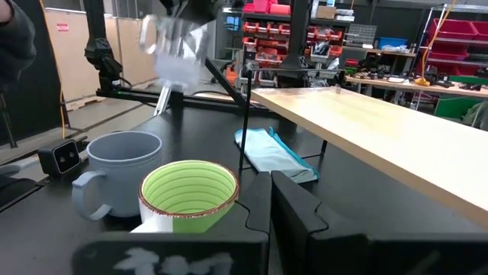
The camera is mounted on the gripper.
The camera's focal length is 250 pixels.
gripper goes 22 cm forward, fingertips past the cup handle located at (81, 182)?
yes
Does the gripper have to shift right to be in line with the cup handle, which stays put?
no
in the photo, which way should the gripper shift sideways to get out of the way of the grey-blue mug located at (124, 152)?
right
